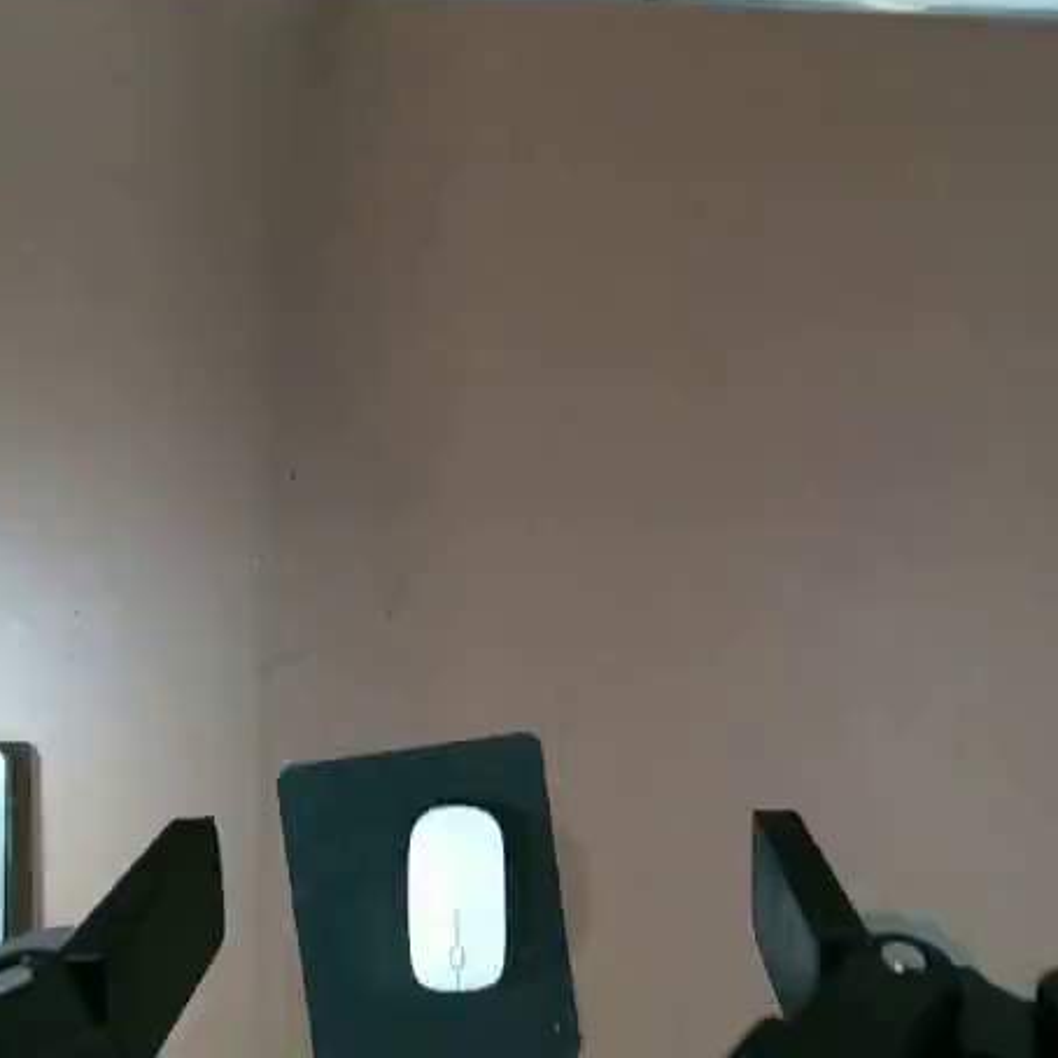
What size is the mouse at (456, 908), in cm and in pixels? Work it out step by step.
Real span ≈ 10.6 cm
Endpoints: (456, 805), (456, 991)
Span in pixels = 991 - 805 = 186 px
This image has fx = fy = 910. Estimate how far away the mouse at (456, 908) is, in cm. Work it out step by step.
Distance from the camera = focal length · real span / span in pixels = 910 · 10.6 / 186 = 51.9 cm
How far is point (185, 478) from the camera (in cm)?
55.4
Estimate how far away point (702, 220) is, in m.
0.569
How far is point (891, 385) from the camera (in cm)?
57.4
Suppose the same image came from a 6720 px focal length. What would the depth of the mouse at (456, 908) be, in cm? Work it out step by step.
Distance from the camera = focal length · real span / span in pixels = 6720 · 10.6 / 186 = 383.0 cm
